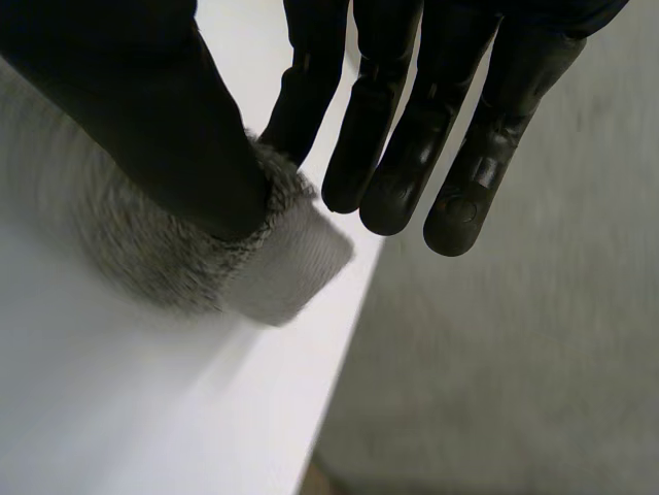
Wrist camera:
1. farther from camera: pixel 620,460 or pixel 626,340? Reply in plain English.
That's pixel 620,460.
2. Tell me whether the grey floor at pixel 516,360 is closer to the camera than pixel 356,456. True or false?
true
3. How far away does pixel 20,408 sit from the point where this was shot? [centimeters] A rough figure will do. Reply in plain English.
13 cm or so.
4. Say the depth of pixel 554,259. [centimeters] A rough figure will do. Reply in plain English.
Somewhere near 68 cm.
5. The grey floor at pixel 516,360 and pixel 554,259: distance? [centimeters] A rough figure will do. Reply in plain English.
Around 24 cm.
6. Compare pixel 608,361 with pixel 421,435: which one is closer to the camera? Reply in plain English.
Looks like pixel 608,361.
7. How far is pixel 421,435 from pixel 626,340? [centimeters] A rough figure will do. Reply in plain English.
About 50 cm.
